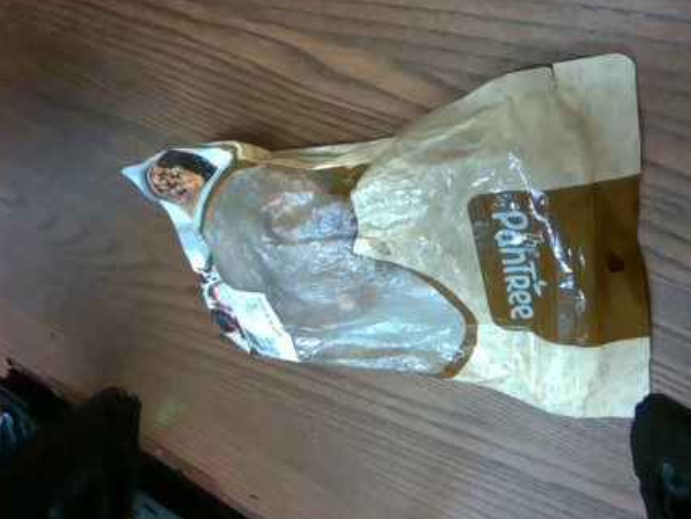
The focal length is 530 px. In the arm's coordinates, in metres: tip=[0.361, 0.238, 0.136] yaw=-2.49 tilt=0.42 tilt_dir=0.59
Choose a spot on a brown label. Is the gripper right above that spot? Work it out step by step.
Brown label: at (556, 235)
Spot straight below the gripper: (531, 202)
Error right in the image: about 0.010 m
Error up in the image: about -0.013 m
Image right, in the arm's axes = (cos(yaw), sin(yaw)) = (cos(-2.49), sin(-2.49)) = (-0.795, -0.606)
Image up, in the arm's axes = (-sin(yaw), cos(yaw)) = (0.606, -0.795)
Move = error right * image right + error up * image up = 0.010 * (-0.795, -0.606) + (-0.013) * (0.606, -0.795) = (-0.016, 0.004) m
Goal = tip + move = (0.361, 0.238) + (-0.016, 0.004) = (0.345, 0.242) m
Distance to move = sqrt((-0.016)^2 + 0.004^2) = 0.016 m
Lined up (within 0.02 m)? 0.016 < 0.02, so yes
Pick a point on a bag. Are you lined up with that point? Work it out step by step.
Bag: at (422, 252)
Spot straight below the gripper: (531, 202)
Error right in the image: about -0.039 m
Error up in the image: about -0.025 m
Image right, in the arm's axes = (cos(yaw), sin(yaw)) = (cos(-2.49), sin(-2.49)) = (-0.795, -0.606)
Image up, in the arm's axes = (-sin(yaw), cos(yaw)) = (0.606, -0.795)
Move = error right * image right + error up * image up = -0.039 * (-0.795, -0.606) + (-0.025) * (0.606, -0.795) = (0.016, 0.044) m
Goal = tip + move = (0.361, 0.238) + (0.016, 0.044) = (0.377, 0.282) m
Distance to move = sqrt(0.016^2 + 0.044^2) = 0.047 m
Lined up (within 0.02 m)? 0.047 >= 0.02, so no
